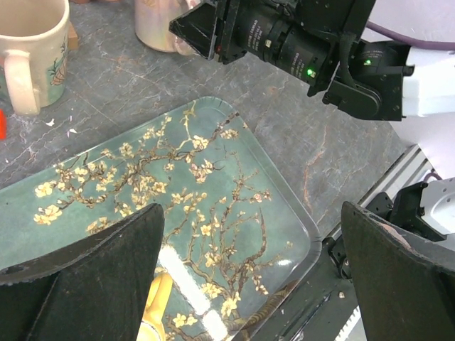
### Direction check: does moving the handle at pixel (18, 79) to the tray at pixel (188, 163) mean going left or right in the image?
Right

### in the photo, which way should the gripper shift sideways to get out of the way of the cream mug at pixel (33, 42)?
Right

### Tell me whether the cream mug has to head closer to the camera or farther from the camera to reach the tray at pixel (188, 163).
Farther

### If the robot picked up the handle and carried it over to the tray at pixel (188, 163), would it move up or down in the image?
Down

